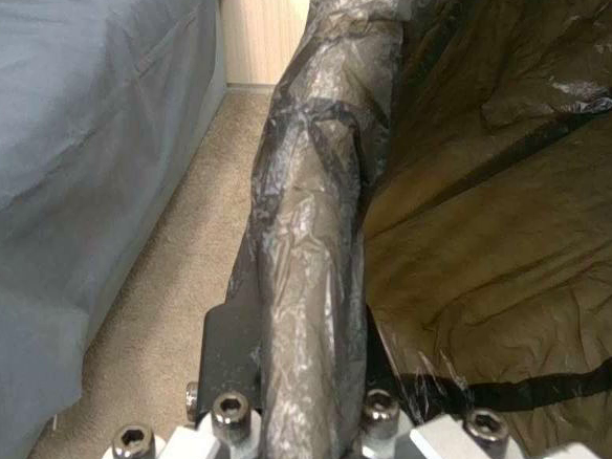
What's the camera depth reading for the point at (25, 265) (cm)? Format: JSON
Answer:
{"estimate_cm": 42.9}
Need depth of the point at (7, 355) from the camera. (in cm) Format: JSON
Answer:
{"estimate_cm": 39.6}
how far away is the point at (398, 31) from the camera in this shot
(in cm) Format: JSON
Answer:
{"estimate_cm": 13.8}
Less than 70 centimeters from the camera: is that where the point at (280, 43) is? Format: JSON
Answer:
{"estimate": false}
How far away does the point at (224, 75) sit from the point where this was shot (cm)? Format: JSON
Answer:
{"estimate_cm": 108.8}
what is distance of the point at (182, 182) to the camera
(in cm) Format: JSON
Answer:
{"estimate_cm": 89.9}
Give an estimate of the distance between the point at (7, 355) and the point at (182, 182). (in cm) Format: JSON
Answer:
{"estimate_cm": 52.3}
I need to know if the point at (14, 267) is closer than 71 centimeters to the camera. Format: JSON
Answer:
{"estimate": true}
